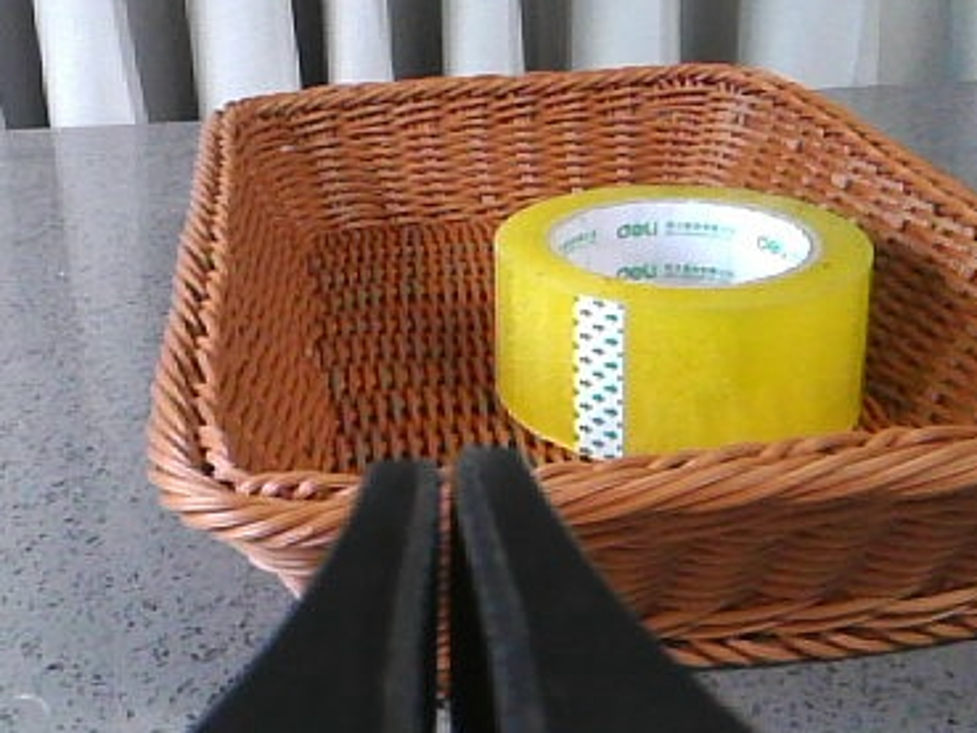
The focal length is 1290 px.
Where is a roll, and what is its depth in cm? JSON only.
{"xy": [684, 321], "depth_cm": 33.5}
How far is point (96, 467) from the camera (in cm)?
38.6
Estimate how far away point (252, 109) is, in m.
0.535
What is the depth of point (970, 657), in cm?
29.7
